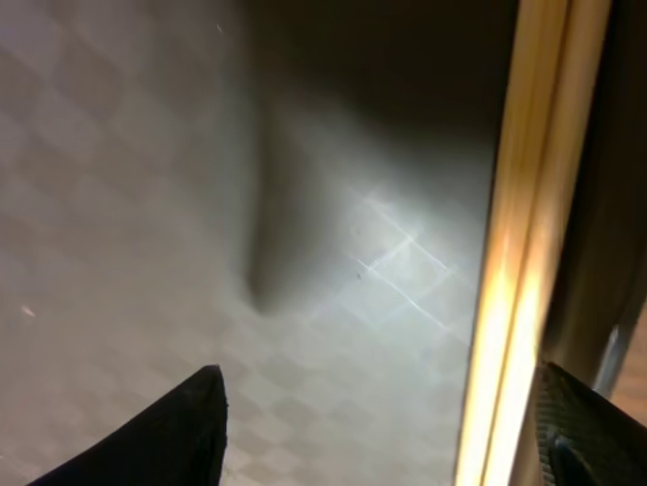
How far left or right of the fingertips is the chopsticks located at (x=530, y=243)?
3.0 cm to the right
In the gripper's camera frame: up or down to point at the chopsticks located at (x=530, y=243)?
Up
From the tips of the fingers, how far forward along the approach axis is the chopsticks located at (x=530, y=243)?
1.0 cm
